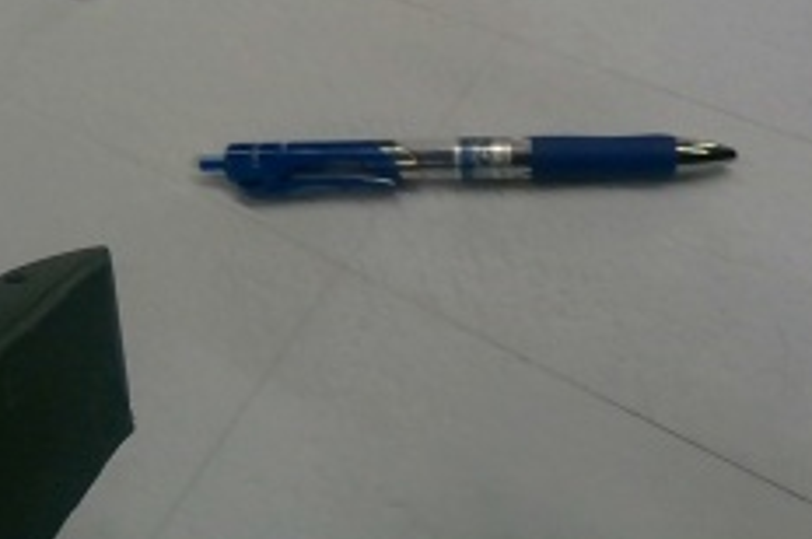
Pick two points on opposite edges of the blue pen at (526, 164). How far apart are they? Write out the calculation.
Real size ~ 14.8 cm
Edges: (201, 171), (722, 161)
Size in the image = sqrt((722 - 201)**2 + (171 - 161)**2) = 521 px
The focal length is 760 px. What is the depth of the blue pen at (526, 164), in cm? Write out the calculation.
Depth = focal length * real size / size in the image = 760 * 14.8 / 521 = 21.6 cm
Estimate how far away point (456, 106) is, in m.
0.230
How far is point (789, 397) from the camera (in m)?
0.178
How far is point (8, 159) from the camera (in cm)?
23.9
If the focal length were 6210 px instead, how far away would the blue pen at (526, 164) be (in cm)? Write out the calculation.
Depth = focal length * real size / size in the image = 6210 * 14.8 / 521 = 176.4 cm
